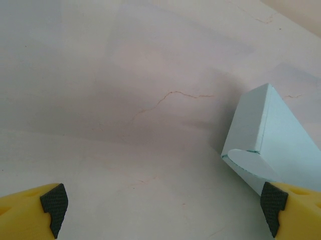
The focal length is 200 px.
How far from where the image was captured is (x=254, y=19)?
0.396 metres

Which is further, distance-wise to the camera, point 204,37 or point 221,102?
point 204,37

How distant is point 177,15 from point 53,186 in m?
0.289

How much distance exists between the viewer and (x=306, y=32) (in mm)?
491

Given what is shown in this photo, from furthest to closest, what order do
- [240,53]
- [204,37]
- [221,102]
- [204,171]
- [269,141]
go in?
[240,53] > [204,37] > [221,102] > [204,171] > [269,141]

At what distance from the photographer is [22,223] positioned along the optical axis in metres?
0.067

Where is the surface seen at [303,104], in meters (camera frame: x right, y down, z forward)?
(0.276, -0.029, 0.377)

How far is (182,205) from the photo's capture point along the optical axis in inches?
8.07

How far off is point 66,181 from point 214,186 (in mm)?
159

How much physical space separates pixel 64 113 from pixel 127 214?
0.110 m

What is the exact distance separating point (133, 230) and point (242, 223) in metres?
0.134

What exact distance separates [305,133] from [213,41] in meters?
0.187

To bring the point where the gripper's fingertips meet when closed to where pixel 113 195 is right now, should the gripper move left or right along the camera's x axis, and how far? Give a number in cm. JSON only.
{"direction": "left", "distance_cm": 4.4}

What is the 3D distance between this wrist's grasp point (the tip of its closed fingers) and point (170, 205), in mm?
118

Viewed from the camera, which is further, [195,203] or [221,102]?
[221,102]

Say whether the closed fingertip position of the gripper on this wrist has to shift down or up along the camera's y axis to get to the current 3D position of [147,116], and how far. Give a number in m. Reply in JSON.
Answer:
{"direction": "up", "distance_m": 0.038}

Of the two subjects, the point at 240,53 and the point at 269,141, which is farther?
the point at 240,53

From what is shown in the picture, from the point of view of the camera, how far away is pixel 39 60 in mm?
187

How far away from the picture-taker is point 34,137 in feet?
0.543

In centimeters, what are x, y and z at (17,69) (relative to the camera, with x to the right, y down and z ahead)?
(-12.9, -4.5, 17.6)

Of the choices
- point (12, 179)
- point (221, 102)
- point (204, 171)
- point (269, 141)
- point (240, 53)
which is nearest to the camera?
point (12, 179)

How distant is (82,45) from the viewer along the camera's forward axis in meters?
0.211

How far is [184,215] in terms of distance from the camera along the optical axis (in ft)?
0.663

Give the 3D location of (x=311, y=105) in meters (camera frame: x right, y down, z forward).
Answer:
(0.299, -0.028, 0.388)

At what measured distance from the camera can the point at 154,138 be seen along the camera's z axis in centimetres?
21.5

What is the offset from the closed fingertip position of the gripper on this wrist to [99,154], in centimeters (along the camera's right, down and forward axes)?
(-5.9, -0.2, 9.1)

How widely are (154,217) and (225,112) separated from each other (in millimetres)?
167
